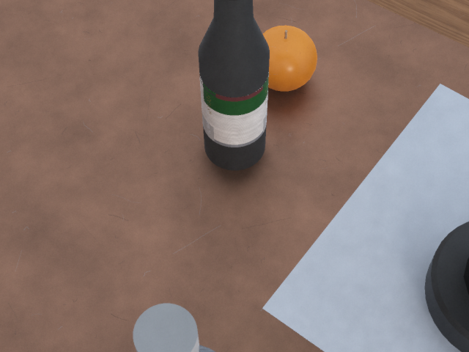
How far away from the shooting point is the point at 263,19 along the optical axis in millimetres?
879

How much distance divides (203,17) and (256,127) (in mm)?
208

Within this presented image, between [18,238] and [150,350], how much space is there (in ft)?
1.324

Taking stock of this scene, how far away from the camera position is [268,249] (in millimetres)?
731

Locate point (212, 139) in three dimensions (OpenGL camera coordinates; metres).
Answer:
(-0.021, 0.034, -0.746)

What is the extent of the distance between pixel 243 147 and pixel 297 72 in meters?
0.099

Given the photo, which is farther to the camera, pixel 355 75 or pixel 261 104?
pixel 355 75

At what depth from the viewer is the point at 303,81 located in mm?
799

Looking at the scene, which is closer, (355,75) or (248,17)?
(248,17)

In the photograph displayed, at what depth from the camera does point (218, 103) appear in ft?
2.268

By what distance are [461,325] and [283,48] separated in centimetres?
30.8

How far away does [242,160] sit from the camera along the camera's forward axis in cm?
76.2

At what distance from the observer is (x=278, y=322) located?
69.4 cm

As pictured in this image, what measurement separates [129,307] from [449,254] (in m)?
0.280

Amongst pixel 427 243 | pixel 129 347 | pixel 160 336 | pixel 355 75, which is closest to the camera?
pixel 160 336

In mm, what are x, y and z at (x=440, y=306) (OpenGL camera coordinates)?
(171, -108, -666)

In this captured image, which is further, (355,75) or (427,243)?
(355,75)

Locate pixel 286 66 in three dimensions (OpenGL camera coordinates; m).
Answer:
(0.051, 0.106, -0.780)

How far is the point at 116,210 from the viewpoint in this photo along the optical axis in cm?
75.4

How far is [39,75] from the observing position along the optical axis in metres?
0.840

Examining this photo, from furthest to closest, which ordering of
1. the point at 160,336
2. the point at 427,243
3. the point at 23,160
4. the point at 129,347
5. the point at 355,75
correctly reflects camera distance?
the point at 355,75 → the point at 23,160 → the point at 427,243 → the point at 129,347 → the point at 160,336

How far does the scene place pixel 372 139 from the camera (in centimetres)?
79.4
